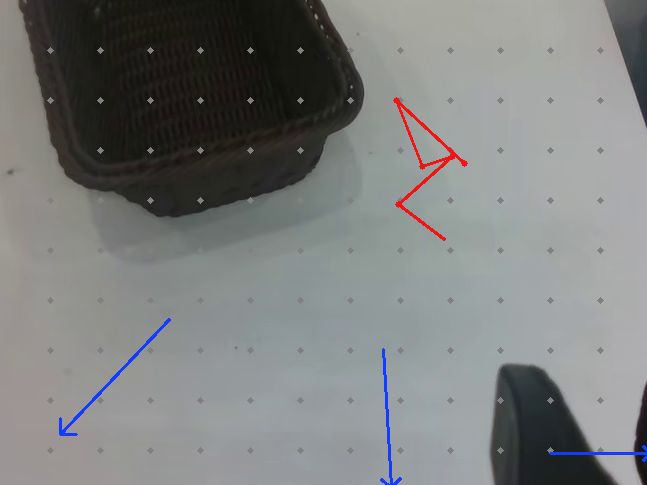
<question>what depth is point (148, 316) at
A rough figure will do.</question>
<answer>46 cm</answer>
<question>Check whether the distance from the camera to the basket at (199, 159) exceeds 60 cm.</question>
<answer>no</answer>
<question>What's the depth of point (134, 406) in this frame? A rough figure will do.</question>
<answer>43 cm</answer>
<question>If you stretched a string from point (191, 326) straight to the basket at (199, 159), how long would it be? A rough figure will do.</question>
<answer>12 cm</answer>
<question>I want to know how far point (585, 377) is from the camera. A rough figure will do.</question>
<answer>46 cm</answer>
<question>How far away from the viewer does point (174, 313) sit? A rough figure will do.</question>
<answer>47 cm</answer>
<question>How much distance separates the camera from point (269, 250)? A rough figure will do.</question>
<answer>50 cm</answer>
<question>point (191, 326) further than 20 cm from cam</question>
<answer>yes</answer>
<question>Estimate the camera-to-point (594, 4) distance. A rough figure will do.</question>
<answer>67 cm</answer>
